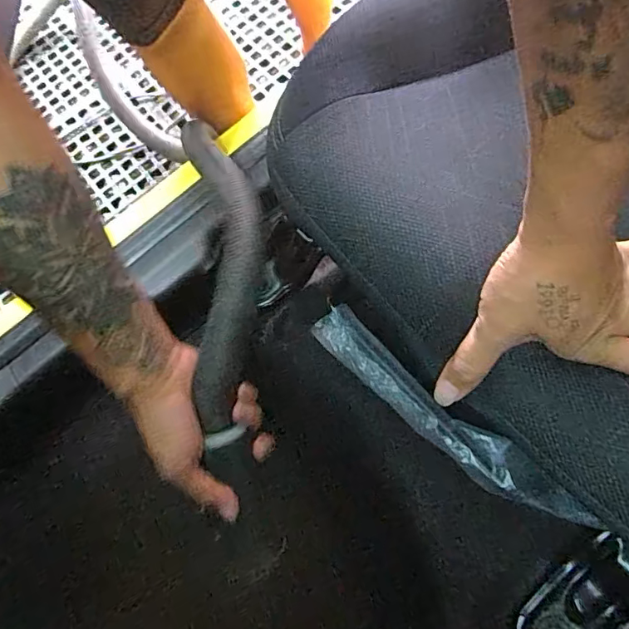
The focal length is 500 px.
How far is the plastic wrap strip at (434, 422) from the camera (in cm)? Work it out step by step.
Endpoints: (332, 306), (594, 528)
Real size ≈ 26.7 cm
Size in the image = √((594 − 332)² + (528 − 306)²) = 343 px
Distance from the camera = focal length × real size ÷ size in the image = 500 × 26.7 ÷ 343 = 38.9 cm
